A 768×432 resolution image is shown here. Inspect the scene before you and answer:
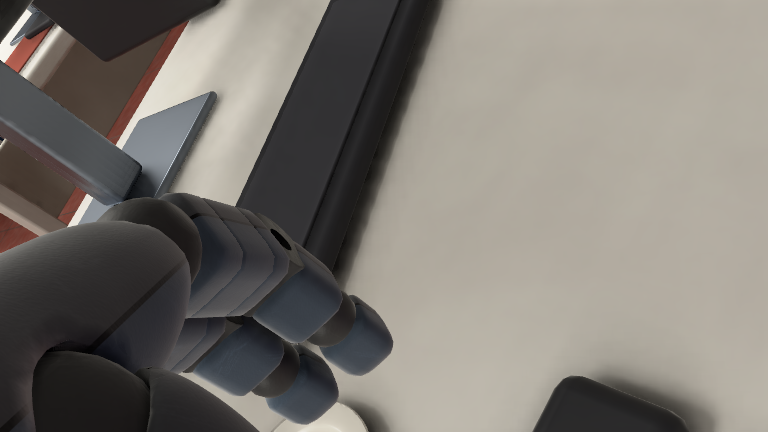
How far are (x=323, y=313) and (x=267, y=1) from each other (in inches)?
35.94

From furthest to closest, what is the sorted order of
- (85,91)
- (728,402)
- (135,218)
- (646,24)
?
(85,91) > (646,24) > (728,402) > (135,218)

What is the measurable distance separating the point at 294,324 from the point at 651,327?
0.261 meters

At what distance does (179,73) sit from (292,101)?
434 mm

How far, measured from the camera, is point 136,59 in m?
2.976

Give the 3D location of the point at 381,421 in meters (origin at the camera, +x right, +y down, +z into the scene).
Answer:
(-0.002, 0.128, 0.441)

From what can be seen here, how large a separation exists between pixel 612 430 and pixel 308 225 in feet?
0.982

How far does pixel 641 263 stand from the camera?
1.282 ft

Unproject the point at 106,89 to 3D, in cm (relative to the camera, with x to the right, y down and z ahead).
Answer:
(-111.6, -50.9, 285.5)

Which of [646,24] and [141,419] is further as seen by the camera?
[646,24]

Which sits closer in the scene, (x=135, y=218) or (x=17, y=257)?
(x=17, y=257)

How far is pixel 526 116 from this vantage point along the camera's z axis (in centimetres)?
52.0

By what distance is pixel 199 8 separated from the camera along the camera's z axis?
3.722 ft

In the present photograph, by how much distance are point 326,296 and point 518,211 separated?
0.327m

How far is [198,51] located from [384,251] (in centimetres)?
65.9

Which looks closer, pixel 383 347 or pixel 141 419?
pixel 141 419

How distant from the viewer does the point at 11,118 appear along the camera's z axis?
77.6cm

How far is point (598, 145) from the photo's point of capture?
0.460 metres

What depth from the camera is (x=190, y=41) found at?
1115 millimetres

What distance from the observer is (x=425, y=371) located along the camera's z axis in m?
0.442

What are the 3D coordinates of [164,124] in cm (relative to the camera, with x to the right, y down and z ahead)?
(-29.1, -12.1, 94.0)

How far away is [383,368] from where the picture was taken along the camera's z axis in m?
0.465

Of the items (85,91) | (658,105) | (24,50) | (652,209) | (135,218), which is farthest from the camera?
(85,91)
